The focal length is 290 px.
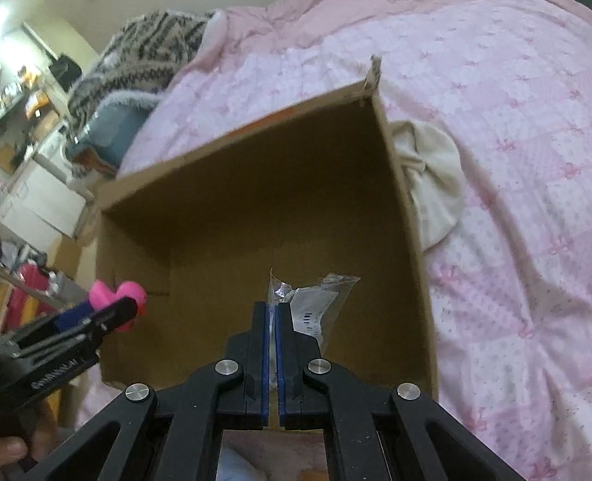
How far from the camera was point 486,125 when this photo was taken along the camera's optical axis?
264 millimetres

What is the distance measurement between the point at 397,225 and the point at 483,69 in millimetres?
345

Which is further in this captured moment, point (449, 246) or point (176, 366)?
point (176, 366)

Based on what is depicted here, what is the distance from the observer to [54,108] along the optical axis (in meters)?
1.952

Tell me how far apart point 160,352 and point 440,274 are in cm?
30.3

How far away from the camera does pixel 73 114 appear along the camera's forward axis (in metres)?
0.717

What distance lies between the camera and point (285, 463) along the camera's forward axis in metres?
0.186

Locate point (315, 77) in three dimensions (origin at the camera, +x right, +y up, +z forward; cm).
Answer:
(4.6, 33.4, 51.6)

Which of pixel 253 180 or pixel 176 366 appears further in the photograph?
pixel 176 366

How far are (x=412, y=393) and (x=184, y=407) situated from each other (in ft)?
0.203

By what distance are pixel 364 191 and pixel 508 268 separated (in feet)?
0.498

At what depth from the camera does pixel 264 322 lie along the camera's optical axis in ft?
0.345

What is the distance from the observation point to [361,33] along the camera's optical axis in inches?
22.23

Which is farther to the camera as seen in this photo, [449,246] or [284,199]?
[284,199]

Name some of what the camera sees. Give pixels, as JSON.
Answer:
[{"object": "clear plastic packet", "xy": [315, 302]}]

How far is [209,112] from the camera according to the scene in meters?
0.563

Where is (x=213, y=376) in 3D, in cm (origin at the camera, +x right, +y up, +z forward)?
(-2.3, -4.0, 7.3)

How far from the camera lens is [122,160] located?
0.517 meters
